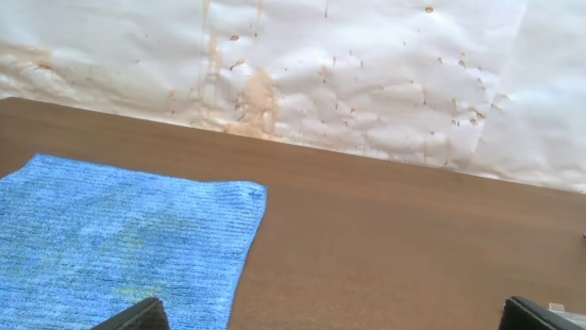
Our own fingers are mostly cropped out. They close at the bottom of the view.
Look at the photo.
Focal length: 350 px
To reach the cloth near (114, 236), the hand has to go left.
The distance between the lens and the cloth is 13.2 inches.
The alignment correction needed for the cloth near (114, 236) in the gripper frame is 8.7 inches to the left and 4.6 inches down.
